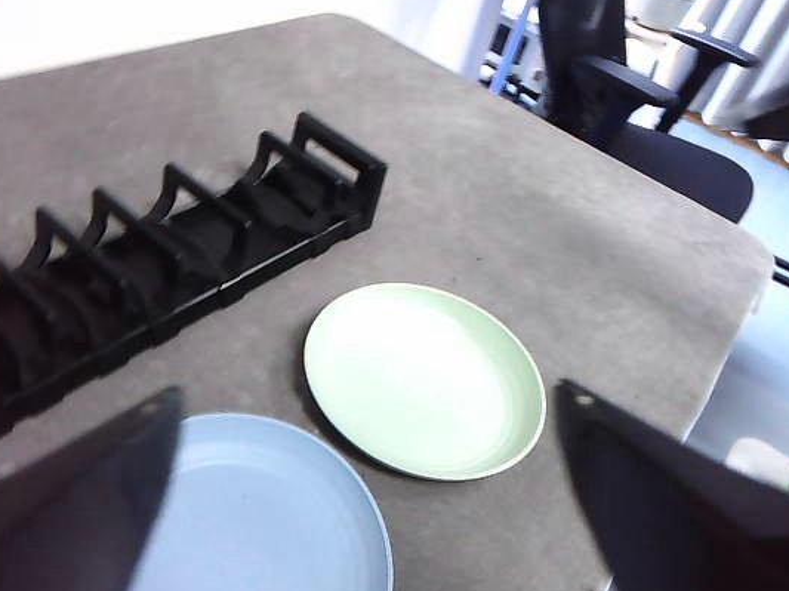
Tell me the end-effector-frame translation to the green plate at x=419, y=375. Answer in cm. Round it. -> right: 4 centimeters, down: 21 centimeters and forward: 38 centimeters
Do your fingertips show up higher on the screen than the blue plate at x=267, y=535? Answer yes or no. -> yes
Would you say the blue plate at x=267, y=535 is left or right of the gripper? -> left
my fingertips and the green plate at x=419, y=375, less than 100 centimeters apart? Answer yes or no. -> yes
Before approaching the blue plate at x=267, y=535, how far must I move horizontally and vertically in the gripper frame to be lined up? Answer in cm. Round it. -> left: 6 centimeters and down: 24 centimeters
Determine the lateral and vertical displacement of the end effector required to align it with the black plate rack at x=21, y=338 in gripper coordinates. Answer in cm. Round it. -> left: 24 centimeters and down: 14 centimeters
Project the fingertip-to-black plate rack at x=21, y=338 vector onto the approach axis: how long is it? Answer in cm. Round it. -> 31 centimeters
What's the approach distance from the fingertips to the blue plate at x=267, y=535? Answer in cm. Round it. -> 23 centimeters
